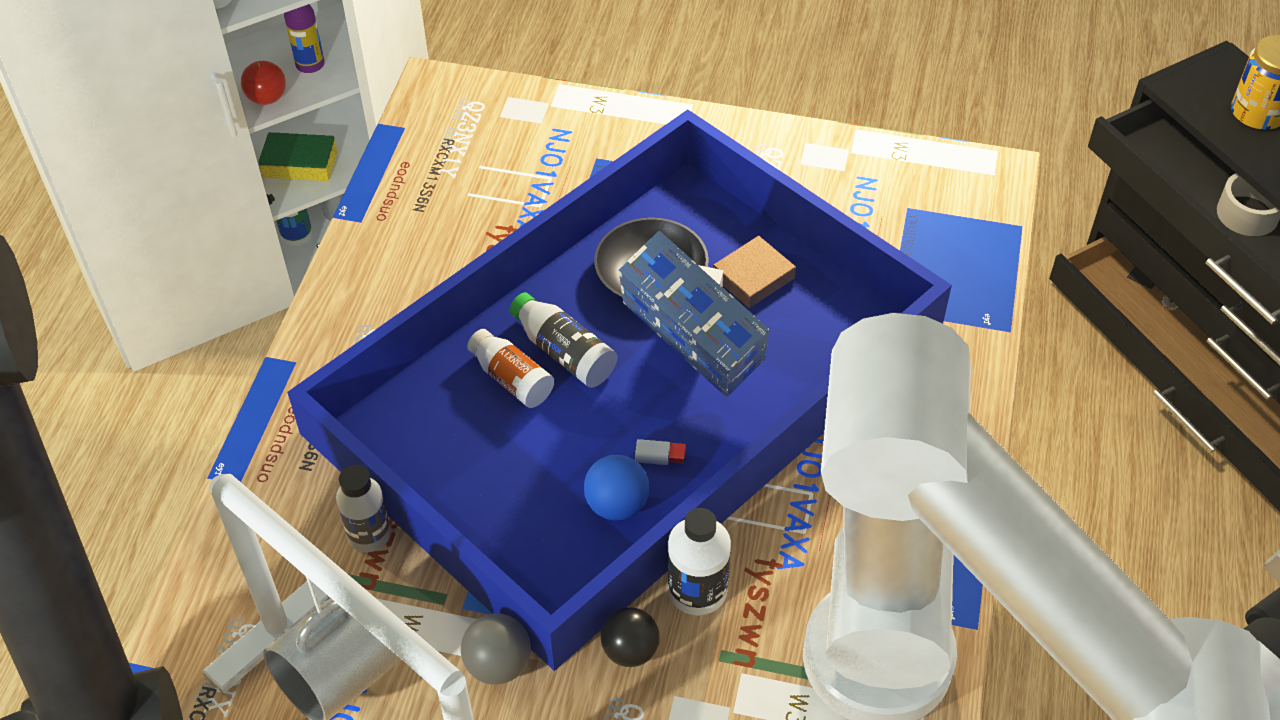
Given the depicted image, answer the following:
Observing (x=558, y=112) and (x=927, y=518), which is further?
(x=558, y=112)

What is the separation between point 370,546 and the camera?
5.247ft

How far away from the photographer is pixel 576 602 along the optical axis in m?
1.484

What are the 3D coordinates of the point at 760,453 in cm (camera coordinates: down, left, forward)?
(9.4, -12.2, 159.3)

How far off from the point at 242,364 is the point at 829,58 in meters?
1.304

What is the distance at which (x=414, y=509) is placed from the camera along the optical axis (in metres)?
1.551

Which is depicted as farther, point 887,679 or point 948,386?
point 887,679

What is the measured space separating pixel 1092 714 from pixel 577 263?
3.432ft

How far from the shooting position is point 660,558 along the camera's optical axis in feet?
5.108

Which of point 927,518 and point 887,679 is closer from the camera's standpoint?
point 927,518

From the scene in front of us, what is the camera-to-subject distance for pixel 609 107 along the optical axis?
201.2 centimetres

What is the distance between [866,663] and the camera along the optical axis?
1.414m

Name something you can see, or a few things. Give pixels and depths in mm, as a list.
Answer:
- box [755, 271]: 1806 mm

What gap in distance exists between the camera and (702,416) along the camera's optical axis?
1706mm

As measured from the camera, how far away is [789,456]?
1.659 meters

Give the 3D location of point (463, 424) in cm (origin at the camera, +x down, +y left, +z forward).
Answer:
(6.9, 19.0, 170.1)

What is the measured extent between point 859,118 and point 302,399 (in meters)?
1.684

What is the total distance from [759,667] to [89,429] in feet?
4.895
